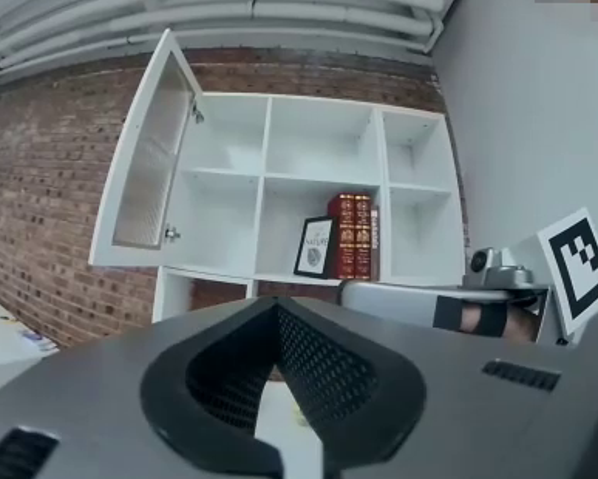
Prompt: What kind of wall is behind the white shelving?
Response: It is a brick wall in reddish-brown tones.

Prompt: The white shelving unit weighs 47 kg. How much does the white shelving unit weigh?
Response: The white shelving unit weighs 47 kg.

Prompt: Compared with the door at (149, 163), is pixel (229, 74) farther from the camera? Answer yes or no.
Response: Yes.

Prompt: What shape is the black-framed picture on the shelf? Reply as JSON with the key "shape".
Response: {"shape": "rectangle"}

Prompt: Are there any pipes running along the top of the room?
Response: Yes, white pipes run along the top of the room.

